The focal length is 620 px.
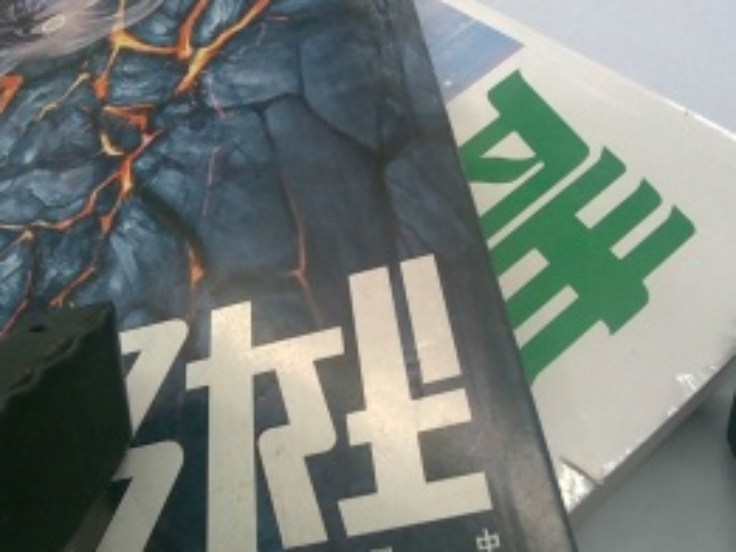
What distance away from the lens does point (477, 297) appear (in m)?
0.093

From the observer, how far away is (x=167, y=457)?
0.091 m

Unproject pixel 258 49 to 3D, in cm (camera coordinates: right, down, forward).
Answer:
(-2.5, -5.2, 14.1)

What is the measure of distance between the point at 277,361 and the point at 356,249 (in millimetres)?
23

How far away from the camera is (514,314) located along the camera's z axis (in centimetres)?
9.9

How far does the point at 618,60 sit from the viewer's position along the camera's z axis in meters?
0.149

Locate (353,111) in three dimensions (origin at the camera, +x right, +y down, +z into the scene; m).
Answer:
(-0.003, -0.033, 0.122)

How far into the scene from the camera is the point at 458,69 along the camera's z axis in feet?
0.441

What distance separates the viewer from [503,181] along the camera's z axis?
115mm

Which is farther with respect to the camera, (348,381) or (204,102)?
(204,102)

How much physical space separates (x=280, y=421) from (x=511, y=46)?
3.77 inches

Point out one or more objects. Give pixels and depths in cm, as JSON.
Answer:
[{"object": "dark cover", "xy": [173, 235], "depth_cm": 11.5}, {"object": "white book", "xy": [652, 235], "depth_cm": 10.1}]

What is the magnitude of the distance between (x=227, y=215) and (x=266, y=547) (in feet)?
0.198

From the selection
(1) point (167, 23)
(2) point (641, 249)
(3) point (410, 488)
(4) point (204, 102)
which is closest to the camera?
(3) point (410, 488)

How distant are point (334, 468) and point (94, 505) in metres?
0.036

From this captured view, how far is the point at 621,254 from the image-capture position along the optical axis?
0.100 metres

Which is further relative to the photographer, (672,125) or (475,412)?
(672,125)

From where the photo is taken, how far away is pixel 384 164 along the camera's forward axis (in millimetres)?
113
